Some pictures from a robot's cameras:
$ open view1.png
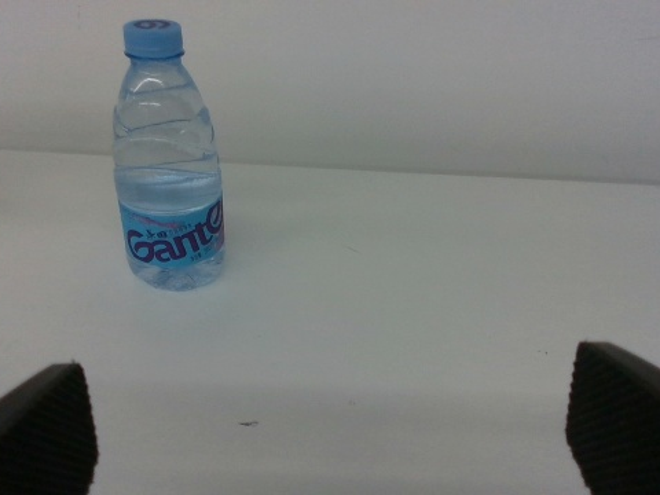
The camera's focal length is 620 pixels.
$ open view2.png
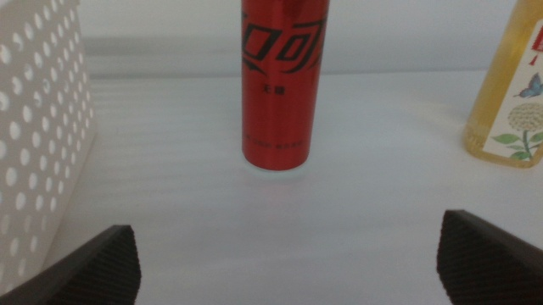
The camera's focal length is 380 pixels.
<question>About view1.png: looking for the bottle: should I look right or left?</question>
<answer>Left.</answer>
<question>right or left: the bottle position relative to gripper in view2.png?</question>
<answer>Right.</answer>
